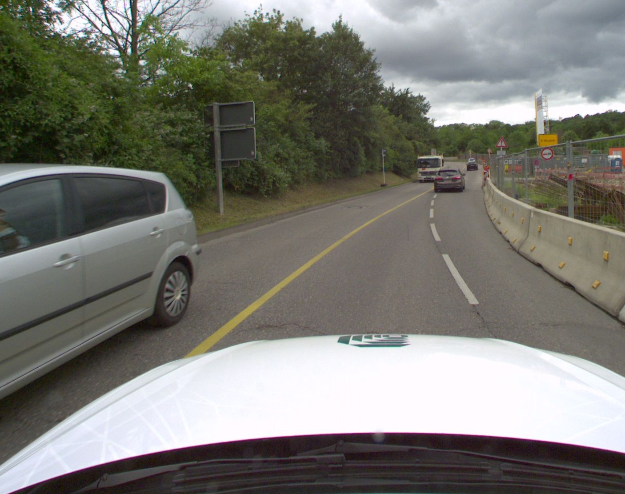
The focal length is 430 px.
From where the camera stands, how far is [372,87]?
83.6ft

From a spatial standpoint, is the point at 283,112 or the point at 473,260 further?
the point at 283,112

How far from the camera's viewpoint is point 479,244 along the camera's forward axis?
27.8 feet

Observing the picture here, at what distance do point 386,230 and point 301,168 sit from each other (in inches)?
492

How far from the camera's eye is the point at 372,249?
8.45 m

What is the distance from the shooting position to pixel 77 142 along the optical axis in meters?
7.90

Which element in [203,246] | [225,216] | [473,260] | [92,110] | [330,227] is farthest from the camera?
[225,216]

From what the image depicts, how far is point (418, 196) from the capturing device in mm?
22345

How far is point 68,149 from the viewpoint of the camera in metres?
9.60

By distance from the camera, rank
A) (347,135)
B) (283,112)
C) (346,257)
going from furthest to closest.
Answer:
(347,135) > (283,112) > (346,257)

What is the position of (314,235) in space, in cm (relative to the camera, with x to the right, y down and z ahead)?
(9, -28, 1030)

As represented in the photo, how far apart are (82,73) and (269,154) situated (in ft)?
29.5

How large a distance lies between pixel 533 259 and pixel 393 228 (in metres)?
4.69

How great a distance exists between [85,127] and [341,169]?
22054 millimetres

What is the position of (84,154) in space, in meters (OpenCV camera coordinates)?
(-4.71, -1.95, 9.54)

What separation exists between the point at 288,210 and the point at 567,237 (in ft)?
35.3

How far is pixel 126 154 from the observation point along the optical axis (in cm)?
1016

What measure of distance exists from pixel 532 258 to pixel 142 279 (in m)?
5.77

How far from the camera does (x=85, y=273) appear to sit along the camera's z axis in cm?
345

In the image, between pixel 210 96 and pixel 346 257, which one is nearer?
pixel 346 257

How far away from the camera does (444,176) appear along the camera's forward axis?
25302 mm

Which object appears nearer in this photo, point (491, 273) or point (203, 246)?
point (203, 246)

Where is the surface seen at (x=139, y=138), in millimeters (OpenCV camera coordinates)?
(-4163, -2644, 10856)
